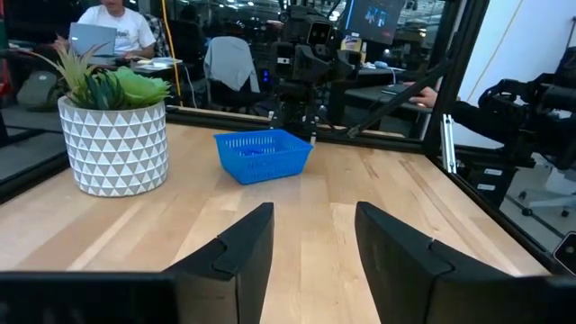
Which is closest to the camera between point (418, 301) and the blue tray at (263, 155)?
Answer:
Point (418, 301).
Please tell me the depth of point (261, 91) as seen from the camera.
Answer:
244.1 cm.
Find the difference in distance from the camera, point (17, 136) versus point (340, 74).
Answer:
177.2 cm.
